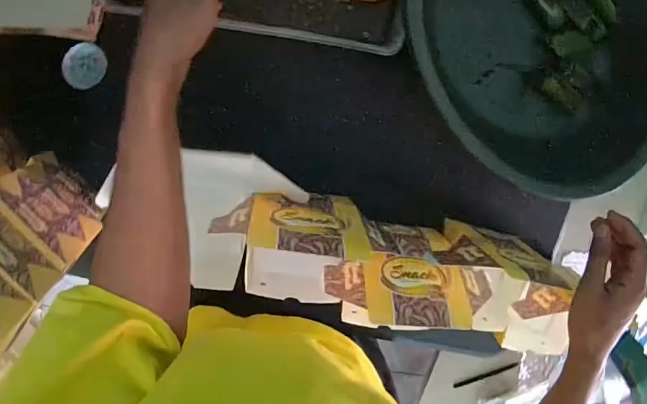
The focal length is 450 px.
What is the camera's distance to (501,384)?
758 millimetres

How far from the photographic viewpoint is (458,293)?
18.63 inches

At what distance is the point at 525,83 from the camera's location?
555 millimetres

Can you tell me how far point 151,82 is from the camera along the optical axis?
0.30 metres

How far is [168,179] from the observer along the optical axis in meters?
0.32

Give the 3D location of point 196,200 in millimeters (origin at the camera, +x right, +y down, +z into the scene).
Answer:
(-203, -5, 698)

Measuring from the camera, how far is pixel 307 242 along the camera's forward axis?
0.41 meters

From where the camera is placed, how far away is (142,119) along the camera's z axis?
30.5 centimetres

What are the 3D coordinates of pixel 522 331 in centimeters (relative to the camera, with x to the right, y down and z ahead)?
(30.6, 18.2, 60.3)

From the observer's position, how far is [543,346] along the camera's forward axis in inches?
25.07

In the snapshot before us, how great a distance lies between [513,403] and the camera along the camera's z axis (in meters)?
0.69

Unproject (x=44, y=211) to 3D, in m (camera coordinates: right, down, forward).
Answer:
(-0.292, 0.001, 0.404)
